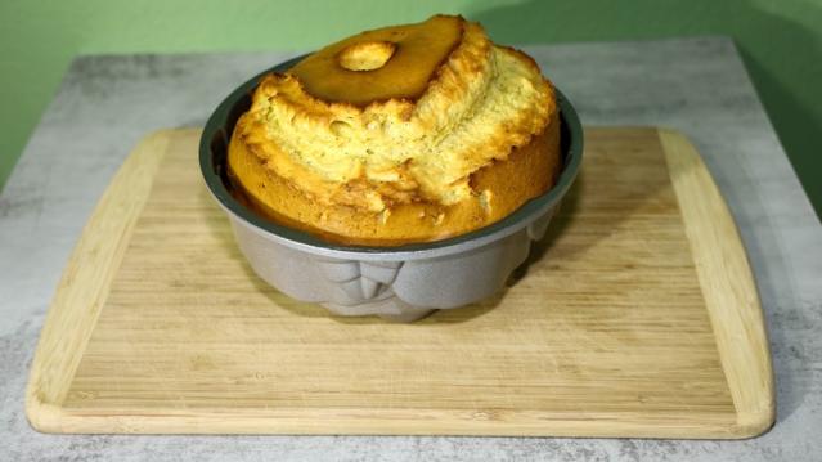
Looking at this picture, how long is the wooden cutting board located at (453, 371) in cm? 47.0
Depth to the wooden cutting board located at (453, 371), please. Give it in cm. 103.6
